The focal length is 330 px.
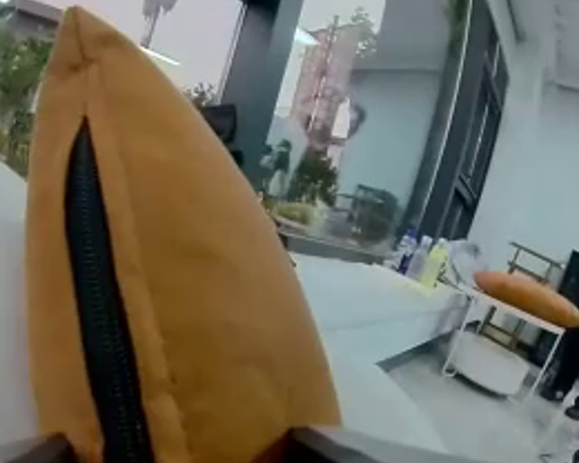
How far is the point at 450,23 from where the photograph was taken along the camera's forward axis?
1920 millimetres

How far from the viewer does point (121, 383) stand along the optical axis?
7.5cm

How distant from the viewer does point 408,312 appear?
1251 millimetres

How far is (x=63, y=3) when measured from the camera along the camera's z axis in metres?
0.48

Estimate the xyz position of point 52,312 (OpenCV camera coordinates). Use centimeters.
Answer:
(-6.8, 2.3, 7.9)

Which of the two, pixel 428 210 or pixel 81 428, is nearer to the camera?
pixel 81 428

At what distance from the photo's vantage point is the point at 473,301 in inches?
66.62

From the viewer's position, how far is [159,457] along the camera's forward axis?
7.3cm

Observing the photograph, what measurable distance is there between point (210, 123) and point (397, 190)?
1.53m

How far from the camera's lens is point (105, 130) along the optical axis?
9.0 cm

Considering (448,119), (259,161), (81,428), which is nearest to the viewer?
(81,428)

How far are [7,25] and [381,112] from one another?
1349mm

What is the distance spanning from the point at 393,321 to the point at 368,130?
2.440 ft

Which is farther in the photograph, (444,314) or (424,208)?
(424,208)

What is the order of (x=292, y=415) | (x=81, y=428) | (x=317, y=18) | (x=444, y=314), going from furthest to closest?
(x=444, y=314) > (x=317, y=18) > (x=292, y=415) > (x=81, y=428)

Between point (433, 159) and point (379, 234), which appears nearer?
point (379, 234)

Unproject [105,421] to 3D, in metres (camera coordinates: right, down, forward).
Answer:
(-0.047, 0.052, 0.072)

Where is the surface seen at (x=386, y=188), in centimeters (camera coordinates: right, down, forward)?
(47.3, -21.2, 170.2)

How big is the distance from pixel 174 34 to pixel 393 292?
91.1 cm

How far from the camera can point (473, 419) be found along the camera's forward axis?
4.119 ft

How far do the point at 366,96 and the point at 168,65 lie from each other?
33.35 inches

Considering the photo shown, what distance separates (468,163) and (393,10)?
169.5 cm

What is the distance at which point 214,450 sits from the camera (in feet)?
0.27
